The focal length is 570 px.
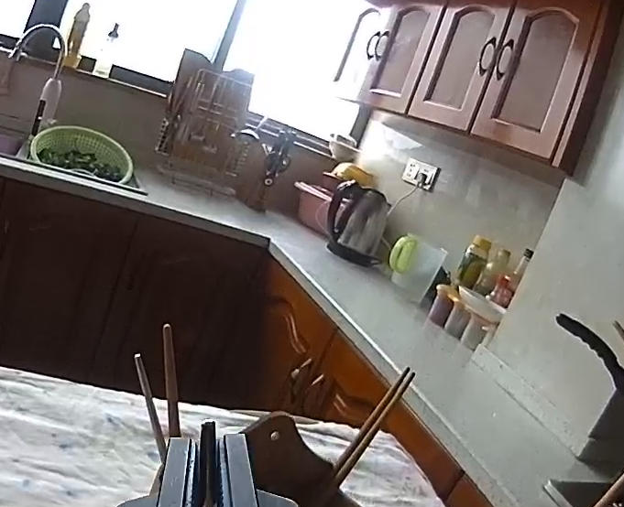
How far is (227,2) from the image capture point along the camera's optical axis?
6.596 feet

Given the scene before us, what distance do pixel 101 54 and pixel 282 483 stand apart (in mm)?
1743

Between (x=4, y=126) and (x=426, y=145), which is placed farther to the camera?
(x=426, y=145)

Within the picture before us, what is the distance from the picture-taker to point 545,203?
1450 millimetres

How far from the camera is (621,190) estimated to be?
39.40 inches

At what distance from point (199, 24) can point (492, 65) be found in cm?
115.4

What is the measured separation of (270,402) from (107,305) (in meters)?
0.507

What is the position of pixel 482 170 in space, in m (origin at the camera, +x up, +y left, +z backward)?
(0.261, -0.537, -1.705)

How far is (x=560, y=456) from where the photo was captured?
884mm

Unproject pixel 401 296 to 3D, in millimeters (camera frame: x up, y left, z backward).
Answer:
(-112, -246, -1532)

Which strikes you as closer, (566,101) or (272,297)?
(566,101)

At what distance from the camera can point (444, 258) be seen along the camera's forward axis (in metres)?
1.540

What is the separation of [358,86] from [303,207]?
1.535ft

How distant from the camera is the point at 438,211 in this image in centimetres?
183.4

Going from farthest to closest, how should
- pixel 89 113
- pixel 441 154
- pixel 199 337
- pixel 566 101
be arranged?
pixel 441 154 → pixel 89 113 → pixel 199 337 → pixel 566 101

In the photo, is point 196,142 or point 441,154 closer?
point 196,142

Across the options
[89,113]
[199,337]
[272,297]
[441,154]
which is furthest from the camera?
[441,154]

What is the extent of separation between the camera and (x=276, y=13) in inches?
82.71

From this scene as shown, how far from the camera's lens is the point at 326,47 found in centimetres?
218.7

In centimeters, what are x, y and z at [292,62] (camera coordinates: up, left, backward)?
(76.4, 5.5, -218.3)

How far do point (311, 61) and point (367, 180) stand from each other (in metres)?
0.598

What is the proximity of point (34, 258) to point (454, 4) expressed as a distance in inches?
53.84

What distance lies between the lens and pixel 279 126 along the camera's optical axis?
7.227 ft
